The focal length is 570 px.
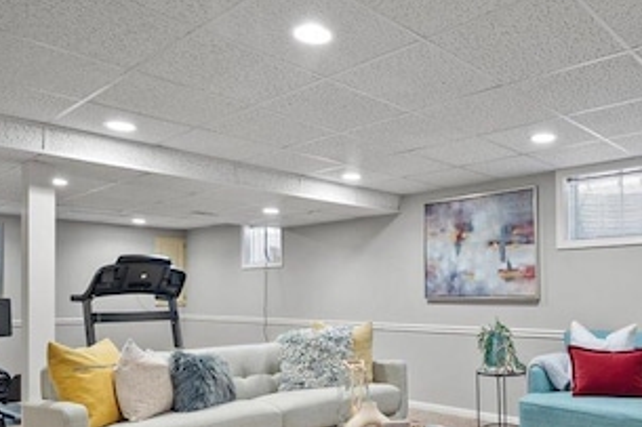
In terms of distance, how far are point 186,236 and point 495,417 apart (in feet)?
20.0

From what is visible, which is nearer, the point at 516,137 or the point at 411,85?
the point at 411,85

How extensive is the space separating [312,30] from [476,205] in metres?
3.21

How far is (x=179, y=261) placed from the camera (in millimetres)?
9412

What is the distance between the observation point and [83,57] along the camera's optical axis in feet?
9.51

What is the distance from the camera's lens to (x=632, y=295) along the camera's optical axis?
4.00m

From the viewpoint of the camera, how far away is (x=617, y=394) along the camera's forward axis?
10.9 ft

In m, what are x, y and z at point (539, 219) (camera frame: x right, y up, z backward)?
(1.93, -0.05, -4.73)

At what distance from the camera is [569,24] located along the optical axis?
2.22 m

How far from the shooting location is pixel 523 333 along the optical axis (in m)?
4.68

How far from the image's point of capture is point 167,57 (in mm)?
2839

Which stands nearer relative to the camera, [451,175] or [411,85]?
[411,85]

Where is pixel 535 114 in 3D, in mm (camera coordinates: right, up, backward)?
(1287, 583, -3297)

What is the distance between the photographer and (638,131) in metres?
3.47

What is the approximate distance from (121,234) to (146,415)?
5.94 meters

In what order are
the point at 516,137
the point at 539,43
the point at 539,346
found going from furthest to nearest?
1. the point at 539,346
2. the point at 516,137
3. the point at 539,43

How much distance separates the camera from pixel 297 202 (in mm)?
5840

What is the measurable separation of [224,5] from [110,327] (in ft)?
24.8

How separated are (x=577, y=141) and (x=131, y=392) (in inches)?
127

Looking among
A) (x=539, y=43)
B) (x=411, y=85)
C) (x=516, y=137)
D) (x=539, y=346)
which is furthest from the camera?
(x=539, y=346)

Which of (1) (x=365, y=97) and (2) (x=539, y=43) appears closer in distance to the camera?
(2) (x=539, y=43)

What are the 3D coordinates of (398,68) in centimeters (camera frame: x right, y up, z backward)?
(39, 66, -277)

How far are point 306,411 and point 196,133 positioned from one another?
1947mm
